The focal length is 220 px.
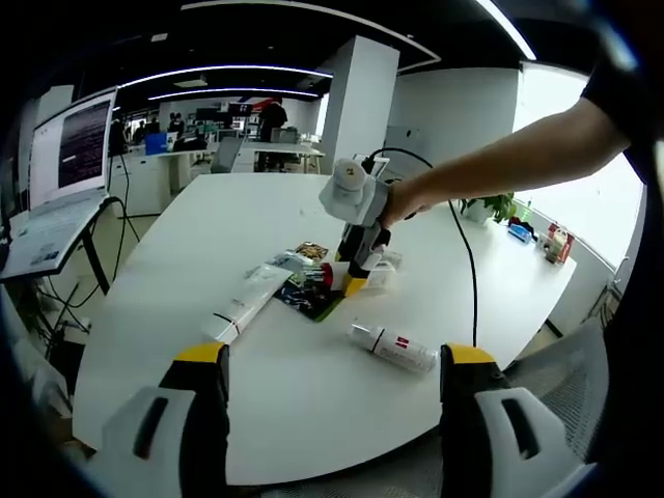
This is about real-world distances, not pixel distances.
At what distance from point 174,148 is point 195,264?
2468 millimetres

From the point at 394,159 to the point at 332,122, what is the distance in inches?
50.87

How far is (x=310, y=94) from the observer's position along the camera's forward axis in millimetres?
5186

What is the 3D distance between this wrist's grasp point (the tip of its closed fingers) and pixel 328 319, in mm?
189

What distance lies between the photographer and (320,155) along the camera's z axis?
2450 mm

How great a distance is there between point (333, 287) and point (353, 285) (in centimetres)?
3.5

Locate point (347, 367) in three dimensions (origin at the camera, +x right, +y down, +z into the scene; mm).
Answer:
(14, 146, 239)

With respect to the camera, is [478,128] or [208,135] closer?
[478,128]

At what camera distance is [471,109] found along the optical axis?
2055 mm

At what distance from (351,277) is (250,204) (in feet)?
1.543

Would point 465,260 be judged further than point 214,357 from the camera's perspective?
Yes

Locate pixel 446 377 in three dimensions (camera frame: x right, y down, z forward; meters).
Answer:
(0.050, 0.058, 0.077)

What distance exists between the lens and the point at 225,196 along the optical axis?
685mm

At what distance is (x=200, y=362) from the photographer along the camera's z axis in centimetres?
7.4

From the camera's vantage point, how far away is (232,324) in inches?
9.19

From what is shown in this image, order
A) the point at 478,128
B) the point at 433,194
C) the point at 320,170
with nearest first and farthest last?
the point at 433,194
the point at 478,128
the point at 320,170

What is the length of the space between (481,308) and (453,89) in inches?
132.50

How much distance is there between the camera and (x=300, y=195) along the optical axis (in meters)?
0.786

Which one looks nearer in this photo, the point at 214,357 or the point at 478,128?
the point at 214,357

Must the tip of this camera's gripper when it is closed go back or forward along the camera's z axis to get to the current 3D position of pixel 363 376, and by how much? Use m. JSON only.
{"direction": "forward", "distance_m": 0.106}

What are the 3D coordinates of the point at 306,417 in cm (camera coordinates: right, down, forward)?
(-3.0, 17.4, 17.5)

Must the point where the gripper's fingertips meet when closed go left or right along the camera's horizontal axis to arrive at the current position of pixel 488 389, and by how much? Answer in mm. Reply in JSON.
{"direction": "right", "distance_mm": 61}

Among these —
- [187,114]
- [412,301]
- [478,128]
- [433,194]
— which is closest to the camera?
[433,194]

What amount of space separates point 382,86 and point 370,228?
314.3 centimetres

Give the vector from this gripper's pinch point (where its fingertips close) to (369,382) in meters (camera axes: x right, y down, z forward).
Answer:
(0.043, 0.108, 0.099)

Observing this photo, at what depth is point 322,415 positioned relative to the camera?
0.591 ft

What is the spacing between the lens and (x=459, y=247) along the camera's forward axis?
0.617 m
